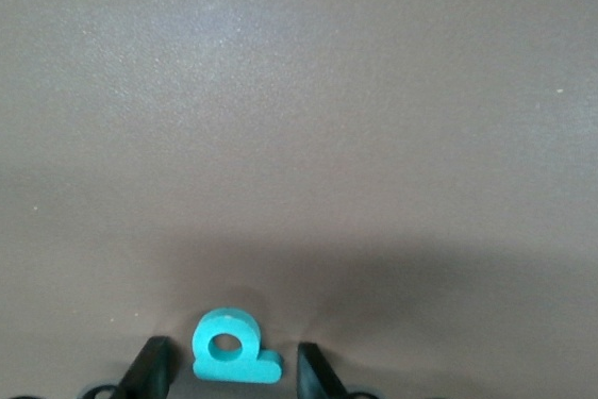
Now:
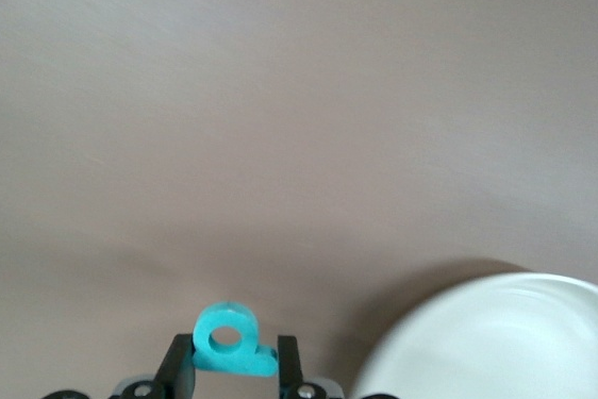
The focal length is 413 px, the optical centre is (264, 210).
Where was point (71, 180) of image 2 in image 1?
[514, 132]
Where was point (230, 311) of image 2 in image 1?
moved
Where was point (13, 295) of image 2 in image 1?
[433, 331]
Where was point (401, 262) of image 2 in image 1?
out of view
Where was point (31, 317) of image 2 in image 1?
[462, 363]
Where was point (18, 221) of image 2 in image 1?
[435, 214]
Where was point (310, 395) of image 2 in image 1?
on the gripper
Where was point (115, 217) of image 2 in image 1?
[589, 181]
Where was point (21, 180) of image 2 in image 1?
[436, 147]
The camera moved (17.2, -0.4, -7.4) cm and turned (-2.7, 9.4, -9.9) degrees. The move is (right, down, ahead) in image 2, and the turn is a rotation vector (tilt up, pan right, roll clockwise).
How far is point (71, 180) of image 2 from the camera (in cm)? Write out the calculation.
Match in image 1: (514, 132)
Lens distortion: small
Without the rotation = (514, 132) rotated by (2.7, -9.4, 9.9) degrees = (441, 154)
Parallax in x = 441 - 71 = 370 px
Pixels from centre = 441 - 264 = 177 px
Depth = (focal length · move right - pixels from centre · move ahead) / parallax = (413 · 17.2 - 177 · (-7.4)) / 370 = (7103.6 - (-1309.8)) / 370 = 8413.4 / 370 = 22.7 cm
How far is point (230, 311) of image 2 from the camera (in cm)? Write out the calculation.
Match in image 1: it moved, so can't triangulate
Depth ≈ 14.9 cm
